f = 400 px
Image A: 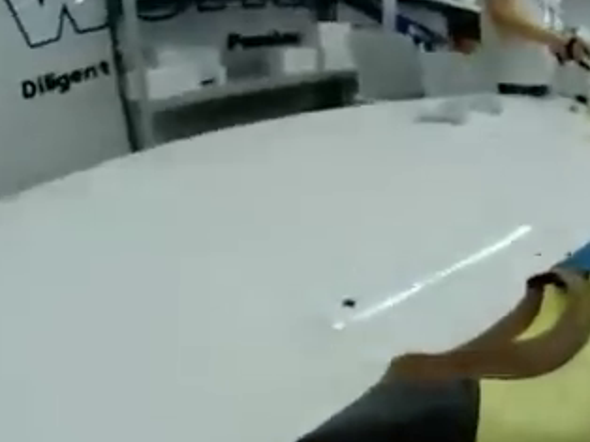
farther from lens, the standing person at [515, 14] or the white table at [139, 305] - The standing person.
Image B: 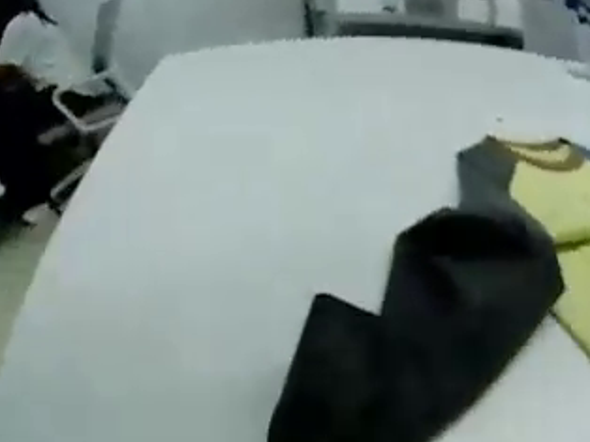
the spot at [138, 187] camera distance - 34.1 cm.
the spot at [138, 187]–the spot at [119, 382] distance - 20.6 cm.
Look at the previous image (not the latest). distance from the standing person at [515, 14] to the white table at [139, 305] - 170.8 cm.
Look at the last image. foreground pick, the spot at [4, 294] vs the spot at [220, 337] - The spot at [220, 337].
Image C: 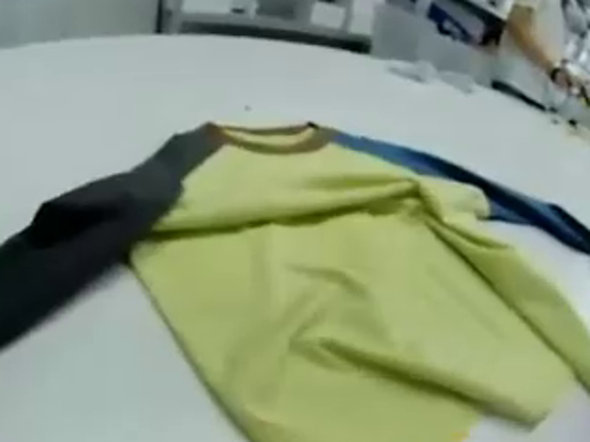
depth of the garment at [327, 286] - 23.0 cm.
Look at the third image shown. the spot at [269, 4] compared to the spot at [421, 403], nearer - The spot at [421, 403].
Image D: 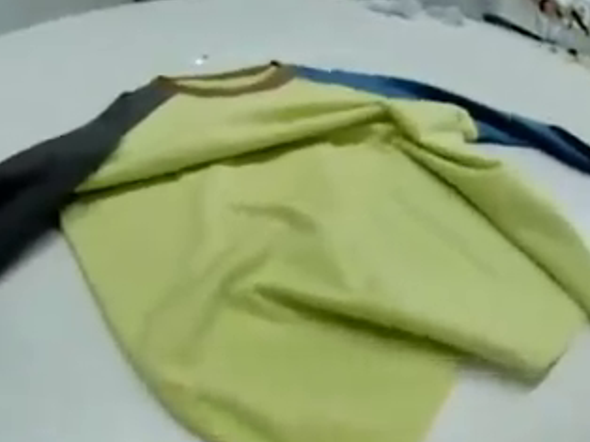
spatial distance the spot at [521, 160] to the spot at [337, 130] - 17.8 cm.
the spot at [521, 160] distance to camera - 31.8 cm.
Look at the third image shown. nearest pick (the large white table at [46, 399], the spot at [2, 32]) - The large white table at [46, 399].
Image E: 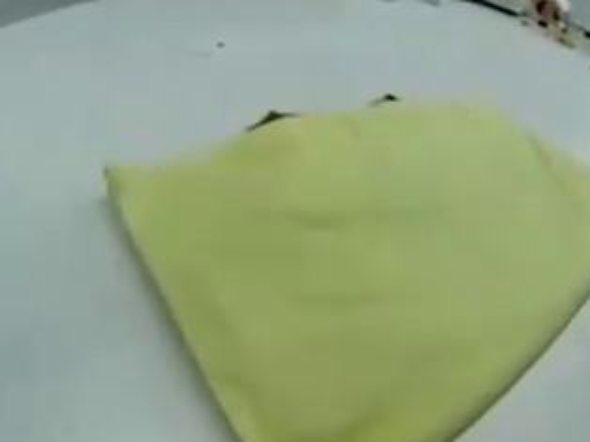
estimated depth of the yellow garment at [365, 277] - 16.9 cm.
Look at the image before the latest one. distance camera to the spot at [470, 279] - 18.8 cm.
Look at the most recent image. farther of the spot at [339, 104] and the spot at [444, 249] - The spot at [339, 104].
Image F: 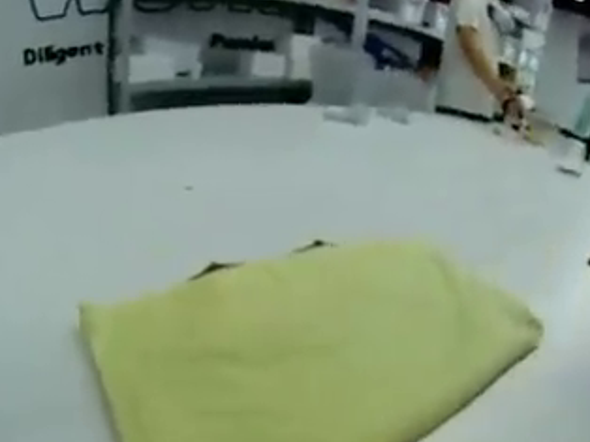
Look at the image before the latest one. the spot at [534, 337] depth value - 16.1 cm.
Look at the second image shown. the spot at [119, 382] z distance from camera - 17.6 cm.
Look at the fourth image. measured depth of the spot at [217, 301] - 16.2 cm.
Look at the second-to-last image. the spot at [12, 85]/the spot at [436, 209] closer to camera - The spot at [436, 209].
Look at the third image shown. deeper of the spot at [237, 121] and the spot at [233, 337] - The spot at [237, 121].
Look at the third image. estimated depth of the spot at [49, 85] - 47.1 cm.
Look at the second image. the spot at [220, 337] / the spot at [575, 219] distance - 26.6 cm.
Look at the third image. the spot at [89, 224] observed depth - 20.3 cm.
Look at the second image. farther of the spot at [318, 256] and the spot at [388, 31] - The spot at [388, 31].
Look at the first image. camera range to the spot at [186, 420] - 20.5 cm.
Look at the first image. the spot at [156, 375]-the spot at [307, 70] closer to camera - The spot at [156, 375].
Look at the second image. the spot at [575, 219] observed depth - 24.9 cm.
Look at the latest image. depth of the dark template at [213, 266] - 37.0 cm.
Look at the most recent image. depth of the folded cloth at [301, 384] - 25.2 cm.
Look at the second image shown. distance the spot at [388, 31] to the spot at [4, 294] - 257.5 cm.
